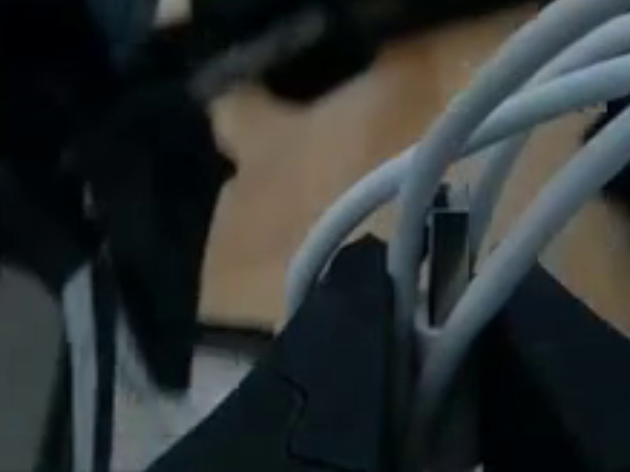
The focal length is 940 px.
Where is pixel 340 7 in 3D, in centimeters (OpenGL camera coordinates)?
(0.8, 6.7, -27.0)

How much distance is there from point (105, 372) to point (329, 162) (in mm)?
298

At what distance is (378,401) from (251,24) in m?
0.219

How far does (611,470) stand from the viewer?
6.2 cm

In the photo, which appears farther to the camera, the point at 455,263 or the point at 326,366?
the point at 455,263

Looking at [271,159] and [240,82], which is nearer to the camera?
[240,82]

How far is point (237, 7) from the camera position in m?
0.260

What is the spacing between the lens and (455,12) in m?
0.584

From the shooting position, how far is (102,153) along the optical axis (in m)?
0.268

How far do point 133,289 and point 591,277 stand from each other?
24.7cm

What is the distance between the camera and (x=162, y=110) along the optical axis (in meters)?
0.275

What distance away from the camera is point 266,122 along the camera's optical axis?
22.84 inches

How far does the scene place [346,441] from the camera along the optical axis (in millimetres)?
64

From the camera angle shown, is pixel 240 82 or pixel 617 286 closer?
pixel 240 82

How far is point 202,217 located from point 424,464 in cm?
20.7

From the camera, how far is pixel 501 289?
0.088m

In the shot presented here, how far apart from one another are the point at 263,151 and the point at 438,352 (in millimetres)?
479

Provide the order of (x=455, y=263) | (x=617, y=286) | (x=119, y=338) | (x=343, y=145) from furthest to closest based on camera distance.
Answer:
1. (x=343, y=145)
2. (x=617, y=286)
3. (x=119, y=338)
4. (x=455, y=263)

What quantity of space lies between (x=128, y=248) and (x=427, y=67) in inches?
13.61

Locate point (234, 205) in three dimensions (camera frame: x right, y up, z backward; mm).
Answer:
(-46, 18, -539)

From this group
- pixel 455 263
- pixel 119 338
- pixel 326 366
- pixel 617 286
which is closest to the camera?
pixel 326 366

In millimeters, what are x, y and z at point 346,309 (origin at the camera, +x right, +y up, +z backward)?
(3, -7, -87)

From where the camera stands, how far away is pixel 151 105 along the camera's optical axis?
10.77 inches
